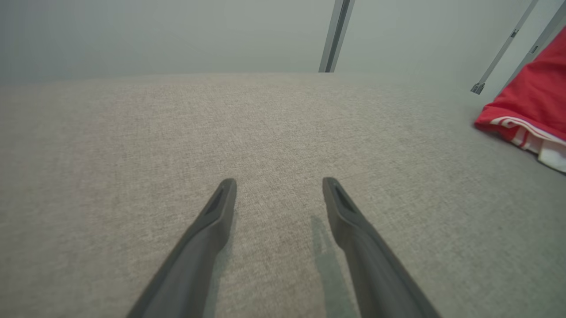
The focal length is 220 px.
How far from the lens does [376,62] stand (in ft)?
2.441

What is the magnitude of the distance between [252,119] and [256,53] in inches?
18.24

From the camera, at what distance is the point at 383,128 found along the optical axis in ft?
0.673

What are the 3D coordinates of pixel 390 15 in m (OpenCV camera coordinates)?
(0.332, -0.478, 0.645)

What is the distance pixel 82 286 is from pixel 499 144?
14.34 inches

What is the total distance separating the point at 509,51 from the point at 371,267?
138.3 cm

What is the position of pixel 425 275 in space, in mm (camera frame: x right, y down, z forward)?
(70, 52, 103)

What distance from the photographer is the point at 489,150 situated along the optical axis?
0.709 ft

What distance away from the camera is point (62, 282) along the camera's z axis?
7.8 cm

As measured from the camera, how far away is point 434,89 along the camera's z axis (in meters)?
0.371

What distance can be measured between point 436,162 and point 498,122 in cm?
14.1

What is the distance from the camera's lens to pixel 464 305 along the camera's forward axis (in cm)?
9.6

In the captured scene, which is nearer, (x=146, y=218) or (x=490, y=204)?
(x=146, y=218)

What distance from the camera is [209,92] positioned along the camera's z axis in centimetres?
21.8

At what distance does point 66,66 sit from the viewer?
414 millimetres

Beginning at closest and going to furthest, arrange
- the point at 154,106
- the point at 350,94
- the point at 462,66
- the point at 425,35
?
the point at 154,106
the point at 350,94
the point at 425,35
the point at 462,66

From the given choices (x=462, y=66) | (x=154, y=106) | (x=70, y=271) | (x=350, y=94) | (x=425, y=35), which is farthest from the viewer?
(x=462, y=66)

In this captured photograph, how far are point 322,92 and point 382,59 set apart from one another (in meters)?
0.642

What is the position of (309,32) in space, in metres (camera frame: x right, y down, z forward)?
(0.074, -0.378, 0.587)

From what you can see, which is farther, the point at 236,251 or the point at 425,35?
the point at 425,35

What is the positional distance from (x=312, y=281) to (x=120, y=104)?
20.1 centimetres

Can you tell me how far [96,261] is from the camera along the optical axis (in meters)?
0.085

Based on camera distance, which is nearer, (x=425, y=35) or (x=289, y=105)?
(x=289, y=105)
